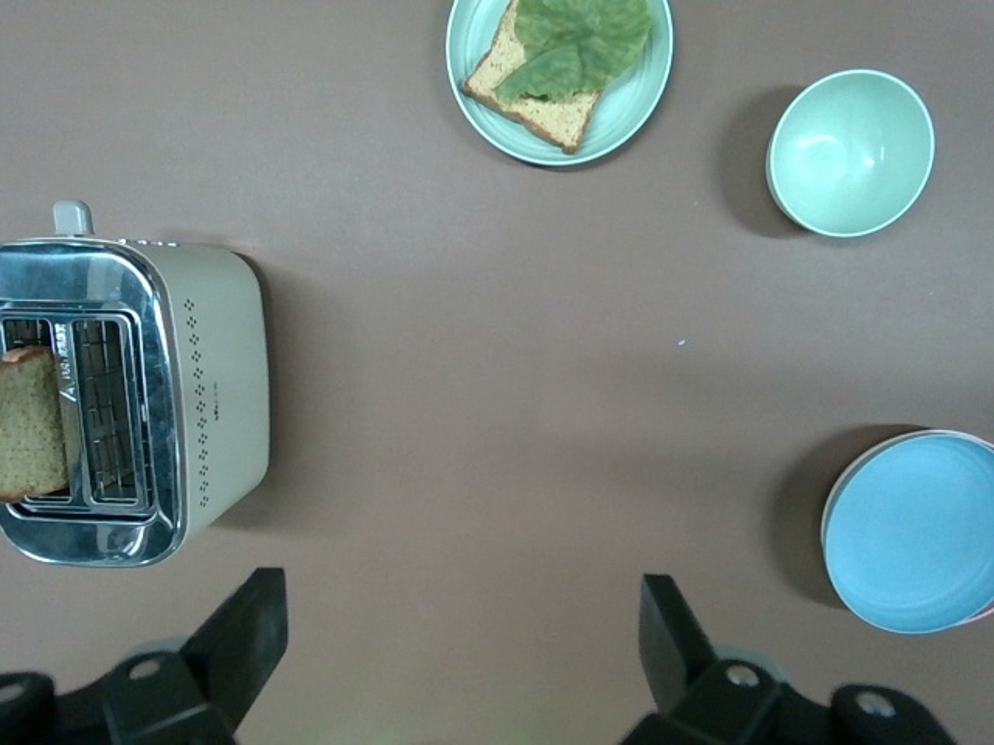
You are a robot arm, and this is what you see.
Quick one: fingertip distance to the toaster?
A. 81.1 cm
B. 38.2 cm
B
